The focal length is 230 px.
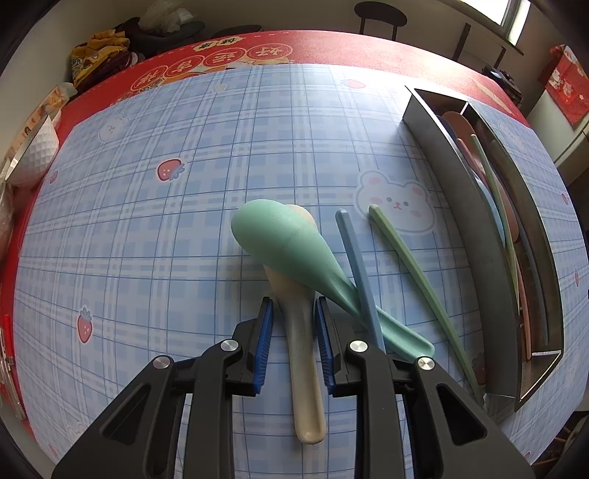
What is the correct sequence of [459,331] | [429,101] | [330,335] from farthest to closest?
[429,101] → [459,331] → [330,335]

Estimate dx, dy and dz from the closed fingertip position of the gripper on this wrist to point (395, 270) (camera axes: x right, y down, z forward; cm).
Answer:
(6.6, -1.8, 0.5)

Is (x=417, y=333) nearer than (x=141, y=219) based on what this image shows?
Yes

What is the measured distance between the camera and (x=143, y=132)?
19.2 cm

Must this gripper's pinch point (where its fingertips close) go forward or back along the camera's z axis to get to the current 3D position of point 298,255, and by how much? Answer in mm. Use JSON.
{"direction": "back", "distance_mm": 18}

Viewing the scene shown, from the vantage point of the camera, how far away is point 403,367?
0.068 m

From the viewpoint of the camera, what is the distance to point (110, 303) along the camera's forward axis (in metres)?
0.128

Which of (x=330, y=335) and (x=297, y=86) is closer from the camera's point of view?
(x=330, y=335)

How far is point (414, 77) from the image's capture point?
23.3 cm

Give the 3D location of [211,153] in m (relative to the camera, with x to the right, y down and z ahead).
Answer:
(-0.068, -0.077, 0.172)

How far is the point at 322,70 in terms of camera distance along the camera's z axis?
22.4 centimetres

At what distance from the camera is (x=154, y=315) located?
127mm

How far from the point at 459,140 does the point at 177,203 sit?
0.849 ft

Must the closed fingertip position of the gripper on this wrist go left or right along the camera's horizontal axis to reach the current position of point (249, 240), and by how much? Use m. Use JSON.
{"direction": "left", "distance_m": 0.022}

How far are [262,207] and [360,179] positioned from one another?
8.3 cm

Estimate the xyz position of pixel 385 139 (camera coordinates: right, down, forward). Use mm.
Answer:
(84, -96, 177)

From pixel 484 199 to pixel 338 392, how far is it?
0.481 feet

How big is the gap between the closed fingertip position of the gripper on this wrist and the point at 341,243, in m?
0.049

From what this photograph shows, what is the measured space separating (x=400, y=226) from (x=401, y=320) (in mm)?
64

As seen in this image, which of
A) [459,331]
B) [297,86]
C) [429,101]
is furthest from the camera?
[297,86]

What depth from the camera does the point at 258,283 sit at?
0.442 ft

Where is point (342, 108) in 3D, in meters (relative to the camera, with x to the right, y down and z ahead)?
(0.049, -0.136, 0.192)

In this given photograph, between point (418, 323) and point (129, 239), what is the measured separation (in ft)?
0.716

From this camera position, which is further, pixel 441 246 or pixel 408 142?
pixel 408 142

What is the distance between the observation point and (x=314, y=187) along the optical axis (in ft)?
0.517

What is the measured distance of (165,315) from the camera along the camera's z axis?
0.127 meters

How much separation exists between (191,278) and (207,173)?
3.27 inches
